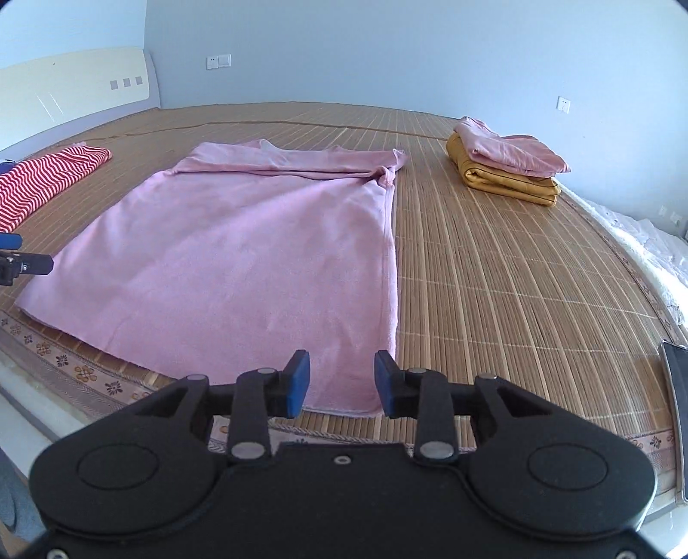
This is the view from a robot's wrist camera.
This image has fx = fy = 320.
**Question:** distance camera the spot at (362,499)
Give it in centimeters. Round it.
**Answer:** 4

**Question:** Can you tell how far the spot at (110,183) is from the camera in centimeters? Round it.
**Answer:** 44

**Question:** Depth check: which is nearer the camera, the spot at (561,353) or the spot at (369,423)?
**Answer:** spot at (369,423)

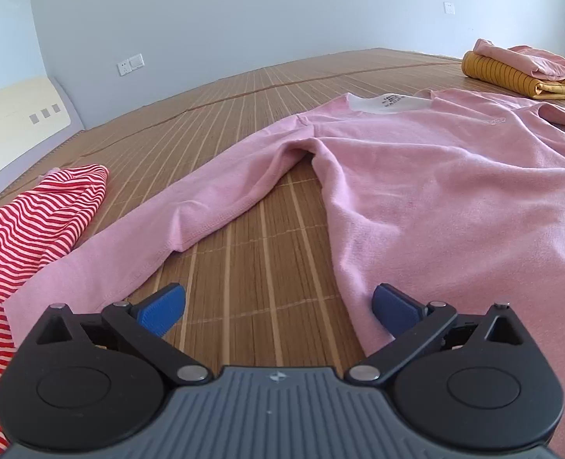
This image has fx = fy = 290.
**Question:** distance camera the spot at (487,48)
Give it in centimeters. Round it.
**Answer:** 41

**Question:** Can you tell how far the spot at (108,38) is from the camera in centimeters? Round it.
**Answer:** 127

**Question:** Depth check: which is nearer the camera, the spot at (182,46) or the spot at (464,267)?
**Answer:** spot at (464,267)

